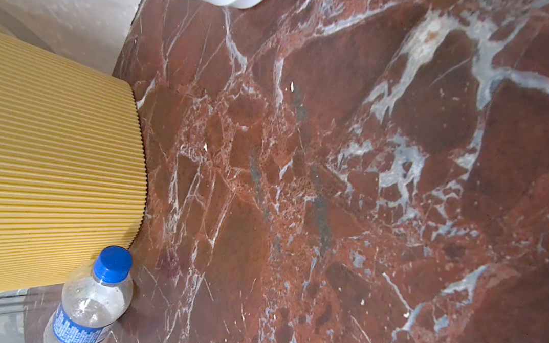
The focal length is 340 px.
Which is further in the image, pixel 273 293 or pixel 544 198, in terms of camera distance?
pixel 273 293

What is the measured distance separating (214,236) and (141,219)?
0.437 feet

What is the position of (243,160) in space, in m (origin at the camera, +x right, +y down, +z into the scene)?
(-0.022, -0.006, 0.254)

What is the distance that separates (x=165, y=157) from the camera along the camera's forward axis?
0.34 meters

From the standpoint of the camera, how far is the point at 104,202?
1.111ft

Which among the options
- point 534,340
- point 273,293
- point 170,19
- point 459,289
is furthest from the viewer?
point 170,19

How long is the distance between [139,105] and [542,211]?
38.8cm

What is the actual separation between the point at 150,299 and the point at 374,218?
0.26m

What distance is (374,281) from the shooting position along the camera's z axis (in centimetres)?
16.3

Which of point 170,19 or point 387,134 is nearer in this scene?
point 387,134

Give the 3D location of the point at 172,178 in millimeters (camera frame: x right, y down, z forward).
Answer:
(-95, 8, 331)

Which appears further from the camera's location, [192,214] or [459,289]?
[192,214]

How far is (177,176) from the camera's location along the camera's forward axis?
12.73 inches

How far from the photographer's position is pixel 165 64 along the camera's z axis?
1.201 feet

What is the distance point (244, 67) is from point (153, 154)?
0.500ft

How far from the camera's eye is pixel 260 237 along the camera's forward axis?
229 millimetres

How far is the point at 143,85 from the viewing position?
40.4cm

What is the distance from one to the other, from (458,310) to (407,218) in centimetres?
4.2

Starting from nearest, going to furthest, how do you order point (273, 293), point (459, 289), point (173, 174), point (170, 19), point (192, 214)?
point (459, 289)
point (273, 293)
point (192, 214)
point (173, 174)
point (170, 19)

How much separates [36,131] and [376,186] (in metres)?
0.30

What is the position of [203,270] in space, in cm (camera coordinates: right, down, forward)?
(-5.6, 7.5, 27.6)

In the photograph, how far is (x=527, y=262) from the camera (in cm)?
11.8

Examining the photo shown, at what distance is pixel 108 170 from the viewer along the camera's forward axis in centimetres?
34.6
